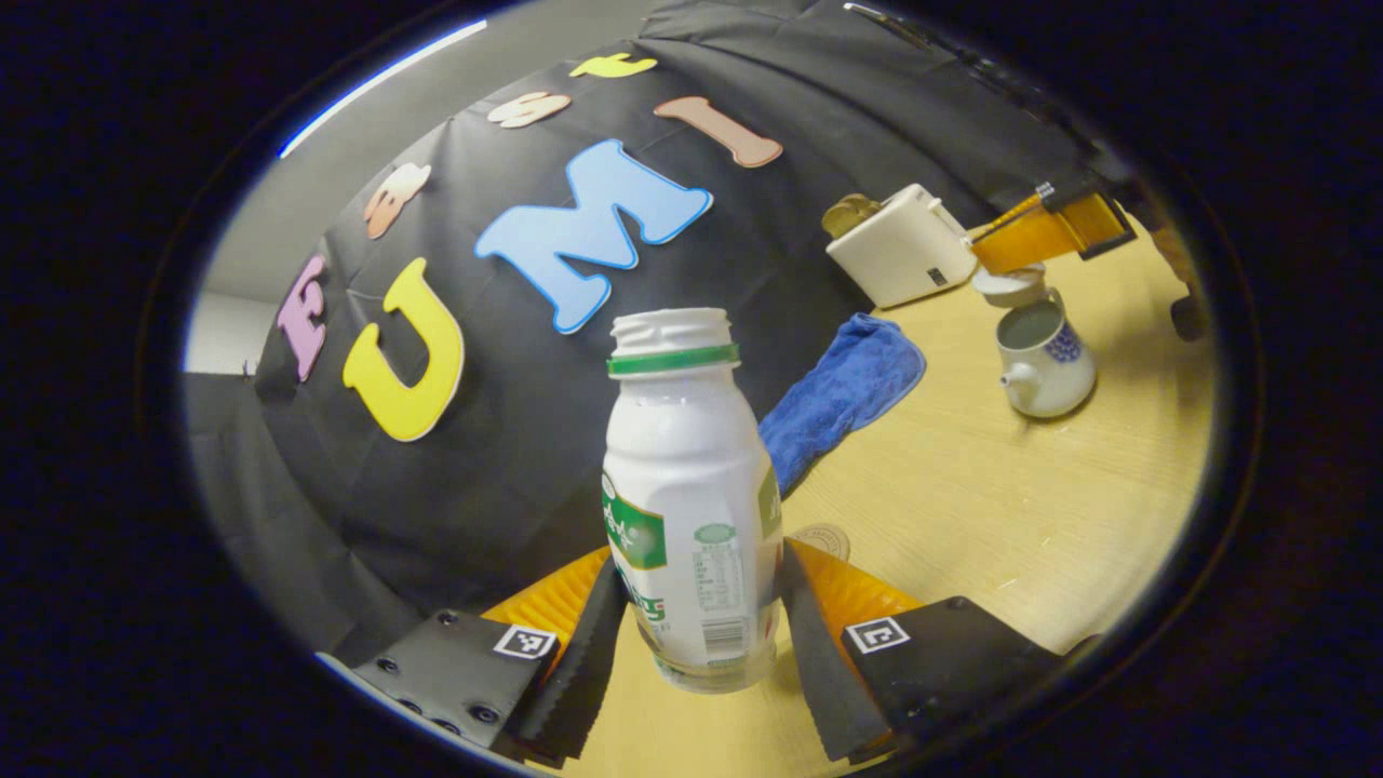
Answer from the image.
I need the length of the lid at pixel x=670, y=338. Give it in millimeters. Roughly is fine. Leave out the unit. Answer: 31
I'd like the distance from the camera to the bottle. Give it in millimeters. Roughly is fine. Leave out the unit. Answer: 83
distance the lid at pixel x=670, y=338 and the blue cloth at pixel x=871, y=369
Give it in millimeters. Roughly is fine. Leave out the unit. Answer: 405
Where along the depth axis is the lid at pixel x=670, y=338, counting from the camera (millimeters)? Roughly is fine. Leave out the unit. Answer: 88
